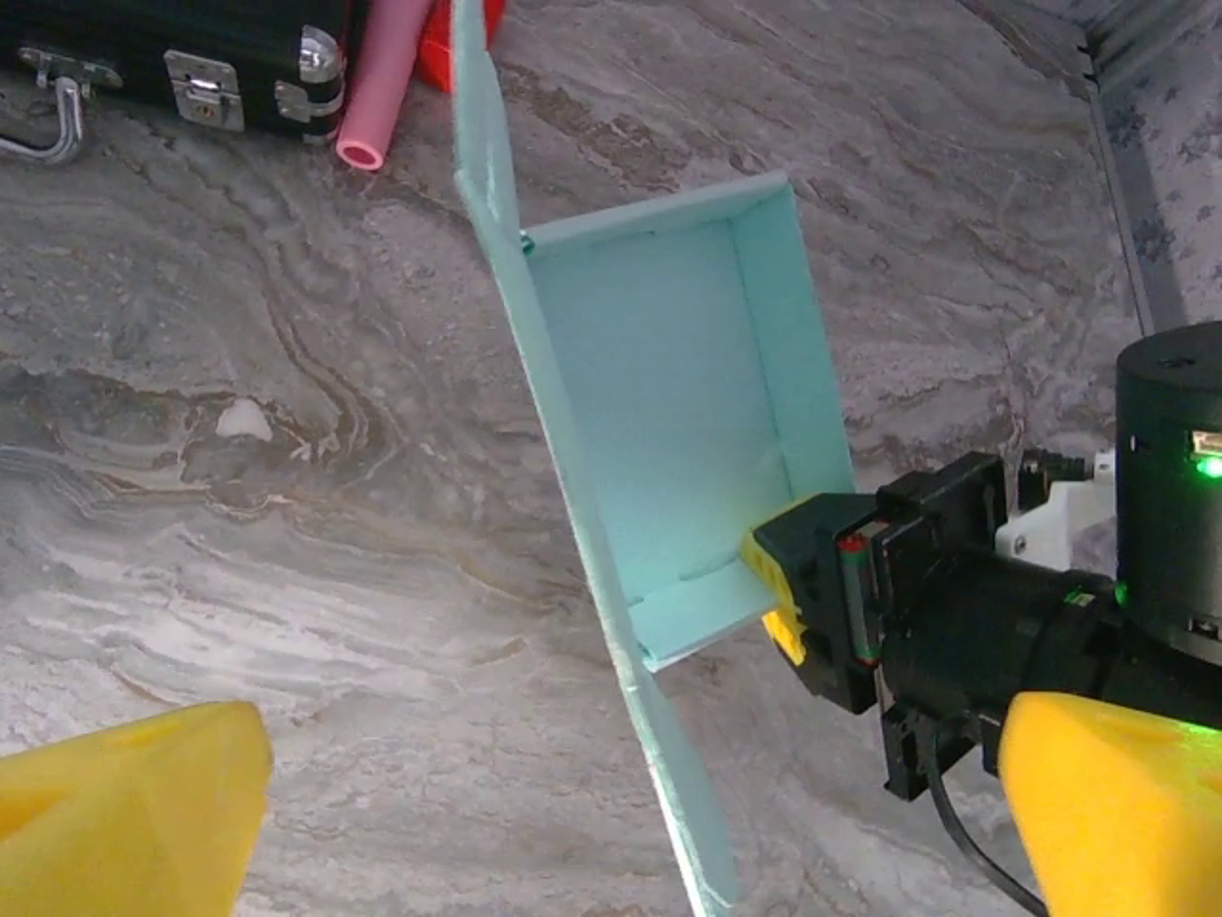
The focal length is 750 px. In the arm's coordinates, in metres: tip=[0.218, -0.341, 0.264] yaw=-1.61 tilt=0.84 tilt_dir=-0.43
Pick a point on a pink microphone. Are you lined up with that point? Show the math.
Pink microphone: at (375, 119)
Where the gripper would land if it went straight down: (401, 715)
Error right in the picture ~ -0.040 m
Error up in the picture ~ 0.269 m
Picture right, in the arm's axes = (cos(yaw), sin(yaw)) = (cos(-1.61), sin(-1.61)) = (-0.039, -0.999)
Picture up, in the arm's axes = (-sin(yaw), cos(yaw)) = (0.999, -0.039)
Move = error right * picture right + error up * picture up = -0.040 * (-0.039, -0.999) + 0.269 * (0.999, -0.039) = (0.270, 0.029) m
Target = tip + move = (0.218, -0.341) + (0.270, 0.029) = (0.488, -0.312) m
Length of the move = sqrt(0.270**2 + 0.029**2) = 0.272 m
Lined up (within 0.02 m)? 0.272 >= 0.02, so no
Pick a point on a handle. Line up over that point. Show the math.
Handle: at (69, 94)
Where the gripper would land if it went straight down: (401, 715)
Error right in the picture ~ -0.157 m
Error up in the picture ~ 0.241 m
Picture right, in the arm's axes = (cos(yaw), sin(yaw)) = (cos(-1.61), sin(-1.61)) = (-0.039, -0.999)
Picture up, in the arm's axes = (-sin(yaw), cos(yaw)) = (0.999, -0.039)
Move = error right * picture right + error up * picture up = -0.157 * (-0.039, -0.999) + 0.241 * (0.999, -0.039) = (0.247, 0.147) m
Target = tip + move = (0.218, -0.341) + (0.247, 0.147) = (0.465, -0.194) m
Length of the move = sqrt(0.247**2 + 0.147**2) = 0.287 m
Already lined up (within 0.02 m)? 0.287 >= 0.02, so no
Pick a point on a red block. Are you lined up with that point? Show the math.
Red block: at (434, 65)
Where the gripper would land if it went straight down: (401, 715)
Error right in the picture ~ -0.014 m (measured parallel to the ground, though from here the point appears right of the landing spot)
Error up in the picture ~ 0.315 m
Picture right, in the arm's axes = (cos(yaw), sin(yaw)) = (cos(-1.61), sin(-1.61)) = (-0.039, -0.999)
Picture up, in the arm's axes = (-sin(yaw), cos(yaw)) = (0.999, -0.039)
Move = error right * picture right + error up * picture up = -0.014 * (-0.039, -0.999) + 0.315 * (0.999, -0.039) = (0.315, 0.002) m
Target = tip + move = (0.218, -0.341) + (0.315, 0.002) = (0.533, -0.339) m
Length of the move = sqrt(0.315**2 + 0.002**2) = 0.315 m
Lined up (within 0.02 m)? 0.315 >= 0.02, so no
